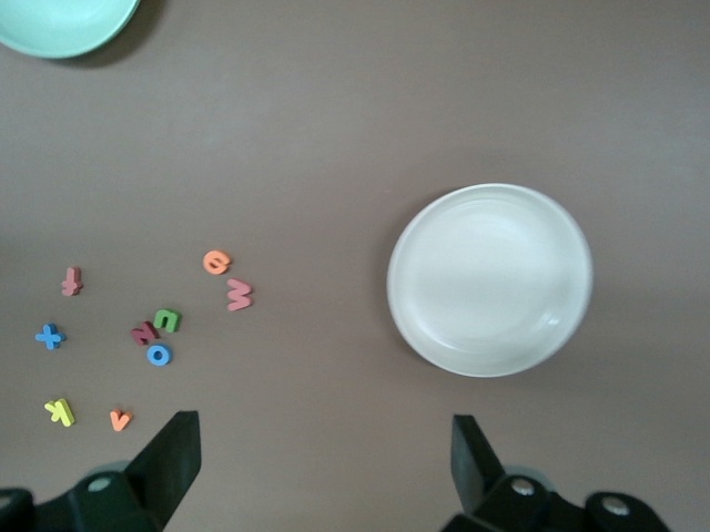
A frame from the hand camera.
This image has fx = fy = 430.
(1) Side of the beige plate at 489,279 with respect to the end effector: left or right?
Solution: right
(2) For pointing straight at the beige plate at 489,279, is the needed shift up or down in the camera frame?
Solution: up
